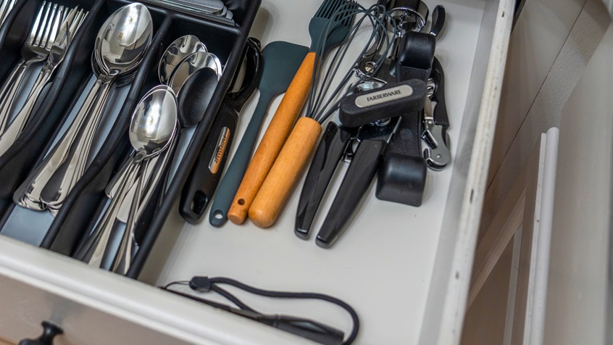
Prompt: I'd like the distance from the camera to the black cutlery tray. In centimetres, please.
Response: 72.4

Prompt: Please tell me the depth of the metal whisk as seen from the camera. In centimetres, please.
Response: 75.4

